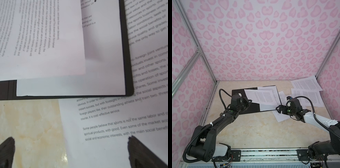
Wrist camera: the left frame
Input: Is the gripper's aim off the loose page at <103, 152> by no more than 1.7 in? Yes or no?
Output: no
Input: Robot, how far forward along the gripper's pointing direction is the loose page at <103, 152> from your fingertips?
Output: The loose page at <103, 152>: 3 cm.
